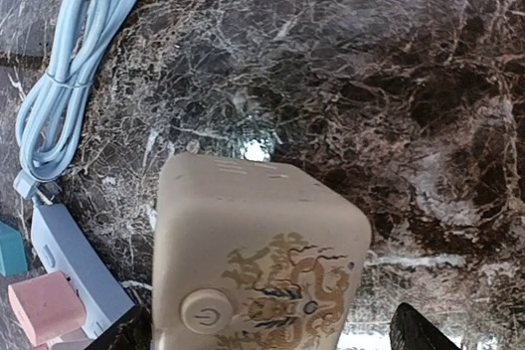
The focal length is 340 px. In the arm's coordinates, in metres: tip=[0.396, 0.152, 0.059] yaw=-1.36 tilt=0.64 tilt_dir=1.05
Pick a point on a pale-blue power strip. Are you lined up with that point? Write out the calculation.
Pale-blue power strip: pixel (61, 244)
Going straight down, the gripper lands at: (270, 325)
Offset right in the image ≈ -0.181 m
Offset up in the image ≈ -0.015 m, after correcting for the viewing angle (in raw pixels, the point is above the landing spot)
Image right, in the arm's axes = (cos(yaw), sin(yaw)) = (cos(-1.36), sin(-1.36)) = (0.209, -0.978)
Image up, in the arm's axes = (-sin(yaw), cos(yaw)) = (0.978, 0.209)
Move = offset right × image right + offset up × image up = -0.181 × (0.209, -0.978) + (-0.015) × (0.978, 0.209) = (-0.052, 0.174) m
New position = tip + move = (0.396, 0.152) + (-0.052, 0.174) = (0.344, 0.326) m
Distance to move = √((-0.052)² + 0.174²) = 0.182 m
Lined up (within 0.02 m)? 0.182 ≥ 0.02, so no
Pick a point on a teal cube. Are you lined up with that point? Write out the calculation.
Teal cube: pixel (5, 239)
Going straight down, the gripper lands at: (270, 325)
Offset right in the image ≈ -0.353 m
Offset up in the image ≈ -0.050 m, after correcting for the viewing angle (in raw pixels, the point is above the landing spot)
Image right, in the arm's axes = (cos(yaw), sin(yaw)) = (cos(-1.36), sin(-1.36)) = (0.209, -0.978)
Image up, in the arm's axes = (-sin(yaw), cos(yaw)) = (0.978, 0.209)
Move = offset right × image right + offset up × image up = -0.353 × (0.209, -0.978) + (-0.050) × (0.978, 0.209) = (-0.123, 0.335) m
New position = tip + move = (0.396, 0.152) + (-0.123, 0.335) = (0.273, 0.487) m
Distance to move = √((-0.123)² + 0.335²) = 0.357 m
Lined up (within 0.02 m)? 0.357 ≥ 0.02, so no
